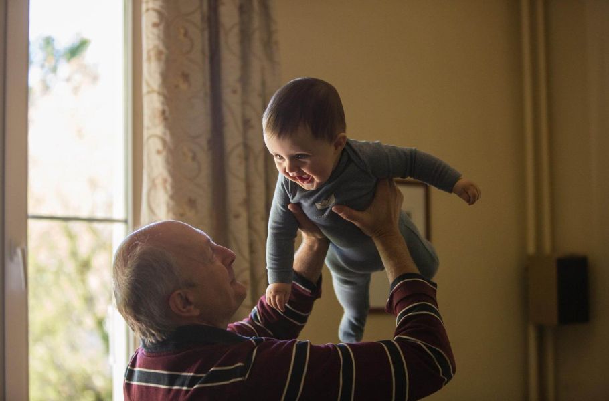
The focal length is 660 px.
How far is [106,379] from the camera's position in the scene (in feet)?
8.52

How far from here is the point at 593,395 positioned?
11.7 ft

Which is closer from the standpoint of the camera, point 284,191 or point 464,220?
point 284,191

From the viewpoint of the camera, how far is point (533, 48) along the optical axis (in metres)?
3.90

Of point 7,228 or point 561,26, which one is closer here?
point 7,228

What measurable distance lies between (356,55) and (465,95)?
0.79 metres

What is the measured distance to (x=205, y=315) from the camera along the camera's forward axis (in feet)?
4.36

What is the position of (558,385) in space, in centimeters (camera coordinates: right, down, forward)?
(145, 106, 376)

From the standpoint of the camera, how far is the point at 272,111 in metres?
1.39

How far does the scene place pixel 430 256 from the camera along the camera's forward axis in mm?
1576

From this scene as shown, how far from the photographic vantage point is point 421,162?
1501 mm

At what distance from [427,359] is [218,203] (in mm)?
1517

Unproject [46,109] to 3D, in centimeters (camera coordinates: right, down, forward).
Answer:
(-97, -34, 247)

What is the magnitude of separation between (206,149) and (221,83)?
28 centimetres

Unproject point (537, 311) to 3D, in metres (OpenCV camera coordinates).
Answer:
(1.30, 0.62, 3.68)

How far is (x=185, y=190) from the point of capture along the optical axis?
95.4 inches

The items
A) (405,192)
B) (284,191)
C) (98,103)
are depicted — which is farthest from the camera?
(405,192)

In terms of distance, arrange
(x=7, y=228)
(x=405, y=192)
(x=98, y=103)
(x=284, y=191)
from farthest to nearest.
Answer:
(x=405, y=192), (x=98, y=103), (x=7, y=228), (x=284, y=191)

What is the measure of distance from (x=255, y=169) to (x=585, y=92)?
2.10 metres

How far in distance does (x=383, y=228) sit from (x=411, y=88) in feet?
7.41

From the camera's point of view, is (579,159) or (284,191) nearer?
(284,191)

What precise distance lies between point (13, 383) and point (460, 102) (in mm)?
2657

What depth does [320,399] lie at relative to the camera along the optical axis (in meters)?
1.19
